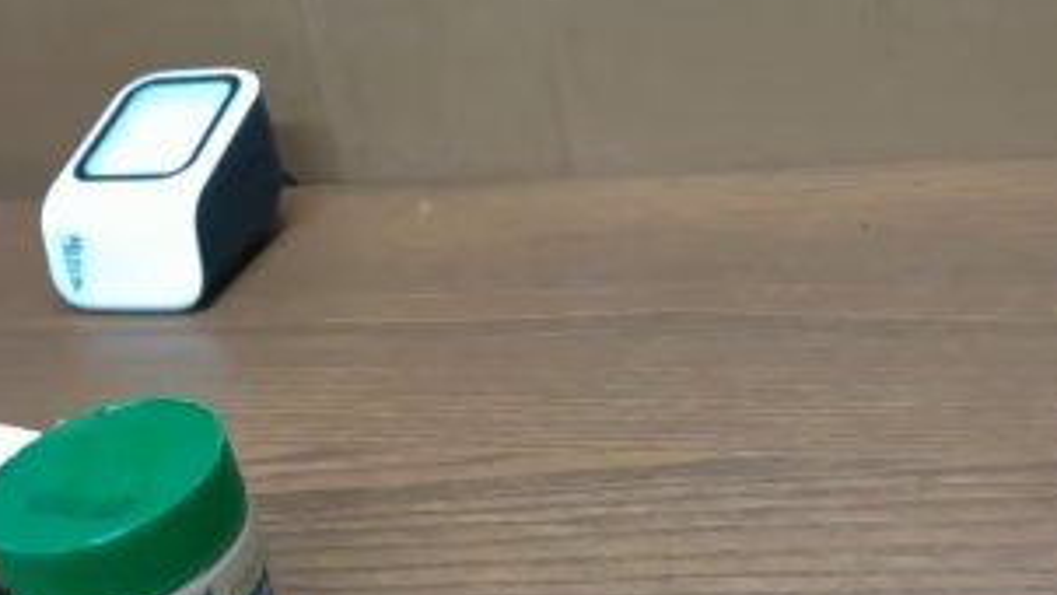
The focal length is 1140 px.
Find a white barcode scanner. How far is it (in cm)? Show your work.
Position in the image: (159, 215)
Edges: (50, 189), (278, 189)
Span in the image = 278 - 50 = 228 px
True span ≈ 11.5 cm
Distance from the camera = focal length × true span / span in the image = 1140 × 11.5 / 228 = 57.5 cm
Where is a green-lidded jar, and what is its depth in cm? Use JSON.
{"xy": [110, 512], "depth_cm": 29.0}
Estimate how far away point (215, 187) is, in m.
0.57
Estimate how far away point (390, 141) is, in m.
0.69
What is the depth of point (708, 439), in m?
0.42
